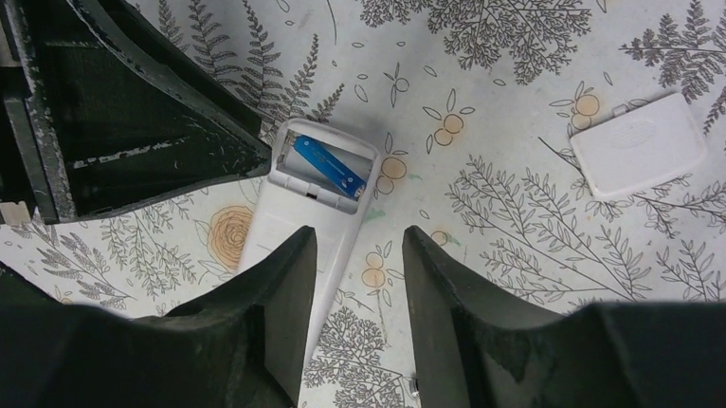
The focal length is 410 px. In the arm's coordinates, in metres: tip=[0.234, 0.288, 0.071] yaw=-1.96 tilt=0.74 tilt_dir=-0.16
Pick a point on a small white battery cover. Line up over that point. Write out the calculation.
Small white battery cover: pixel (643, 147)
Where the gripper would land: (387, 200)
Gap right in the picture ≈ 0.116 m
Gap up in the picture ≈ 0.028 m
Picture right, in the arm's axes = (cos(yaw), sin(yaw)) = (cos(-1.96), sin(-1.96)) = (-0.379, -0.925)
Picture up, in the arm's axes = (-sin(yaw), cos(yaw)) = (0.925, -0.379)
Move = gap right * picture right + gap up * picture up = 0.116 * (-0.379, -0.925) + 0.028 * (0.925, -0.379) = (-0.018, -0.118) m
Goal = tip + move = (0.234, 0.288) + (-0.018, -0.118) = (0.216, 0.170) m
Distance to move = sqrt((-0.018)^2 + (-0.118)^2) = 0.119 m
Lined up already (within 0.02 m)? 0.119 >= 0.02, so no
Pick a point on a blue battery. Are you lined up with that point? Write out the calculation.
Blue battery: pixel (347, 180)
Where the gripper would land: (387, 200)
Gap right in the picture ≈ -0.017 m
Gap up in the picture ≈ 0.012 m
Picture right, in the arm's axes = (cos(yaw), sin(yaw)) = (cos(-1.96), sin(-1.96)) = (-0.379, -0.925)
Picture up, in the arm's axes = (-sin(yaw), cos(yaw)) = (0.925, -0.379)
Move = gap right * picture right + gap up * picture up = -0.017 * (-0.379, -0.925) + 0.012 * (0.925, -0.379) = (0.018, 0.011) m
Goal = tip + move = (0.234, 0.288) + (0.018, 0.011) = (0.252, 0.299) m
Distance to move = sqrt(0.018^2 + 0.011^2) = 0.021 m
Lined up (within 0.02 m)? 0.021 >= 0.02, so no
